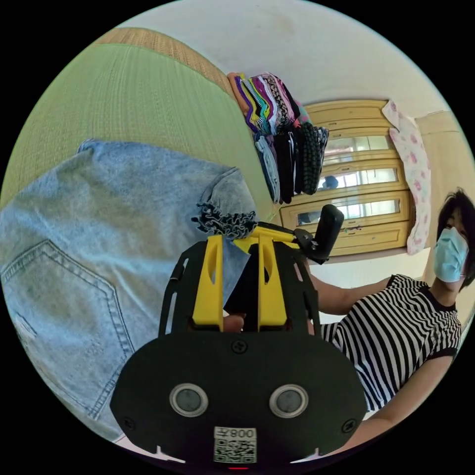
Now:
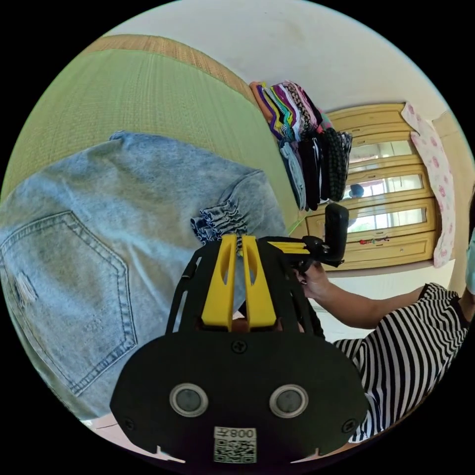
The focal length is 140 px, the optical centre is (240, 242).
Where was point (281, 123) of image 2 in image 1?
[258, 116]
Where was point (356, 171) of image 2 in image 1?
[329, 163]
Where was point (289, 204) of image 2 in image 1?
[264, 198]
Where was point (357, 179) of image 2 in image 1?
[331, 171]
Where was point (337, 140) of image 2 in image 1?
[313, 135]
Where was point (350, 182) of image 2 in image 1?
[324, 174]
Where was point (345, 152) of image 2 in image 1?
[321, 146]
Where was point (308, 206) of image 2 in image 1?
[282, 199]
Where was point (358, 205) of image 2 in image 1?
[331, 196]
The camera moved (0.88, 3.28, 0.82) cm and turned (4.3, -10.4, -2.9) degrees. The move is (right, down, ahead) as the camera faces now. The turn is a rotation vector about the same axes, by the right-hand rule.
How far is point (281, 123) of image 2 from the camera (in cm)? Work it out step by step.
Match in image 1: (258, 116)
Lens distortion: too large to triangulate
Depth ≈ 75.5 cm
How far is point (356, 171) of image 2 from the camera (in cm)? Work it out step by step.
Match in image 1: (329, 163)
Lens distortion: too large to triangulate
Depth ≈ 124.1 cm
